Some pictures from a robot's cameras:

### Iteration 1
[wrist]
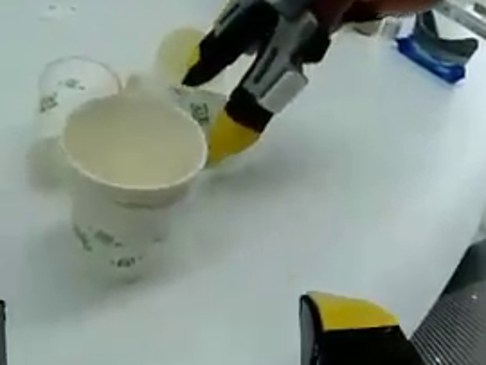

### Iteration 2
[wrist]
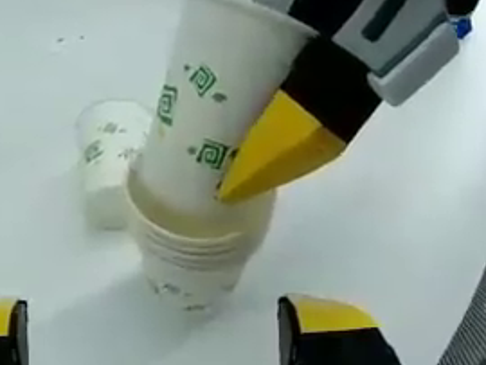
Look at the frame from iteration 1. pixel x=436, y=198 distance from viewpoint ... 40.1 cm
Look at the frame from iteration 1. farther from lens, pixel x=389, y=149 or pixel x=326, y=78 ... Pixel x=326, y=78
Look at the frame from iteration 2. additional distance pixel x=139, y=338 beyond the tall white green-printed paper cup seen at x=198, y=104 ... 8.6 cm
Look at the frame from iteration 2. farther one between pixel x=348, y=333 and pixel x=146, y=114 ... Pixel x=146, y=114
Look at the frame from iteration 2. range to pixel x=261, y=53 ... 12.4 cm
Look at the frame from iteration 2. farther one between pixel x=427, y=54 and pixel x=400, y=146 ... Pixel x=400, y=146
